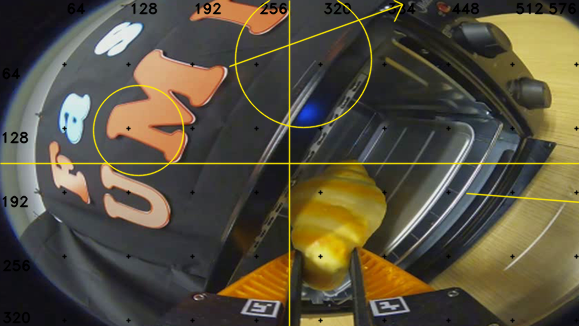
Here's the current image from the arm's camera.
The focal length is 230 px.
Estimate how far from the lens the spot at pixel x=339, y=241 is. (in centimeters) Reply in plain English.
12.3 centimeters from the camera.
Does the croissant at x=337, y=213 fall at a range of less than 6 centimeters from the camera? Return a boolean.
False
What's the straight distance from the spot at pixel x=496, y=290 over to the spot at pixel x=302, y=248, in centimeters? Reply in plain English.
They're about 16.8 centimeters apart.
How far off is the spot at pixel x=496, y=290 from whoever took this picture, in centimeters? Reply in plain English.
About 9.1 centimeters.
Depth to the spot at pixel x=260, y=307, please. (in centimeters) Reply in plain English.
It's about 6.5 centimeters away.
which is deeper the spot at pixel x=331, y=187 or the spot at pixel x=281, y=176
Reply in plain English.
the spot at pixel x=331, y=187
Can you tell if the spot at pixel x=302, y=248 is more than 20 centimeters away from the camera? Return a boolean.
False
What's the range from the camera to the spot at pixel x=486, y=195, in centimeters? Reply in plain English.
About 13.5 centimeters.
